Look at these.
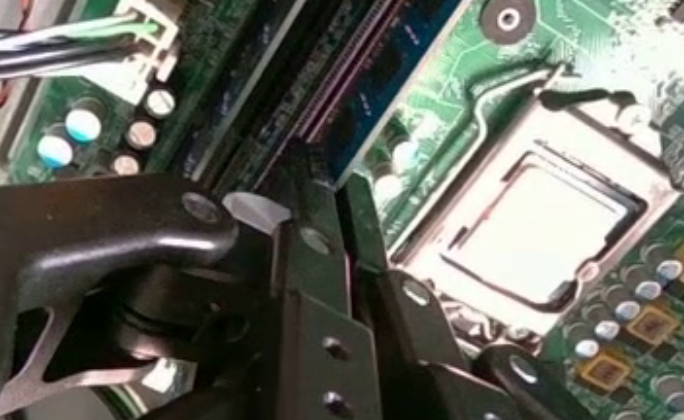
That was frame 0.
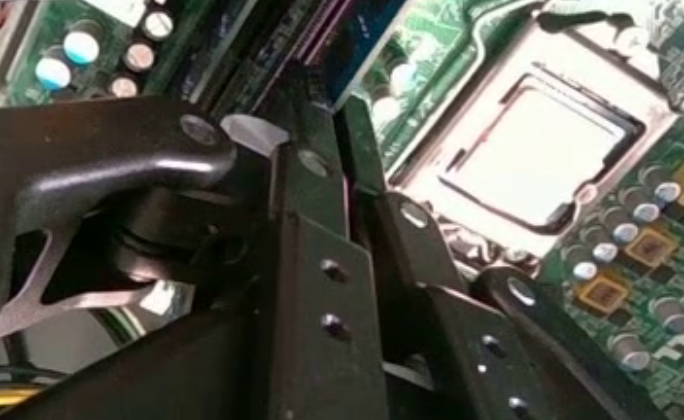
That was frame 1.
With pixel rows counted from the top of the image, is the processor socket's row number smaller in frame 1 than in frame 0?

yes

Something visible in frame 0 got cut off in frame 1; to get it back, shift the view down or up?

up

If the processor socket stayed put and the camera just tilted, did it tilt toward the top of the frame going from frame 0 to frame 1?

no

